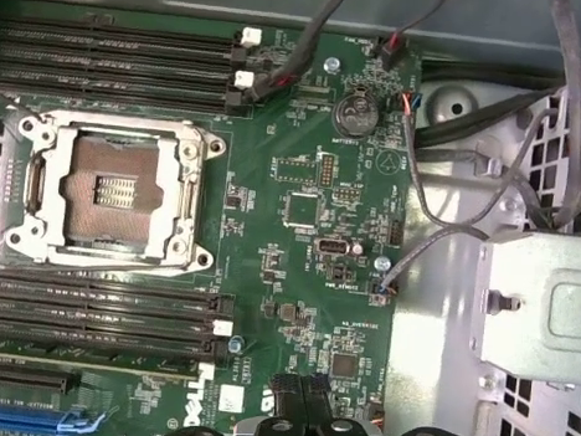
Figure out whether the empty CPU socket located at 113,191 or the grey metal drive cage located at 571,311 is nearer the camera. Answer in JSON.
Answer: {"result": "grey metal drive cage"}
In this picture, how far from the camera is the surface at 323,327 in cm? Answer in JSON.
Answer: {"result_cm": 24.1}
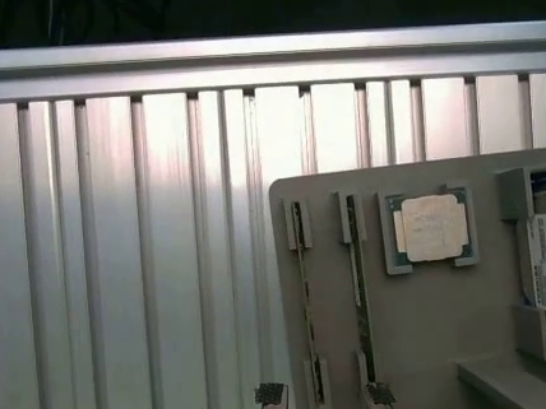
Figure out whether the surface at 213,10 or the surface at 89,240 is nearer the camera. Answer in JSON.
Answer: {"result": "surface at 89,240"}
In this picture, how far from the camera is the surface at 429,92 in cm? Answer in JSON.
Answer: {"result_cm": 35.9}
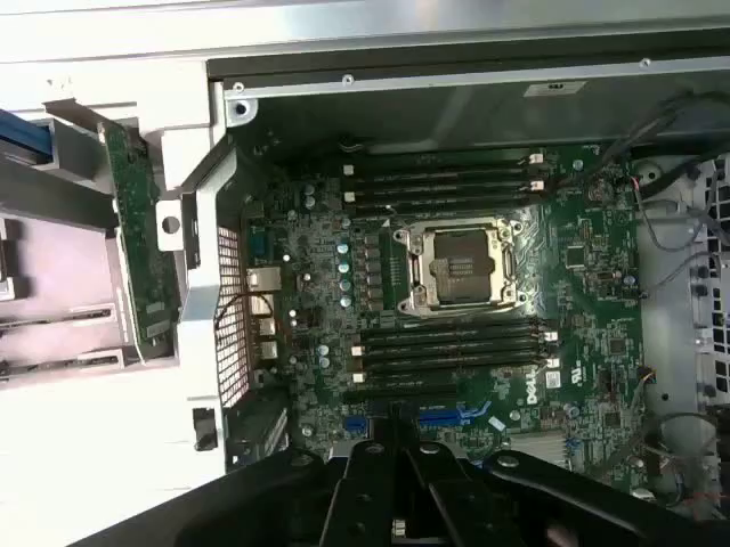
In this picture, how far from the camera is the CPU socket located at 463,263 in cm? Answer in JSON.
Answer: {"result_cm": 35.3}
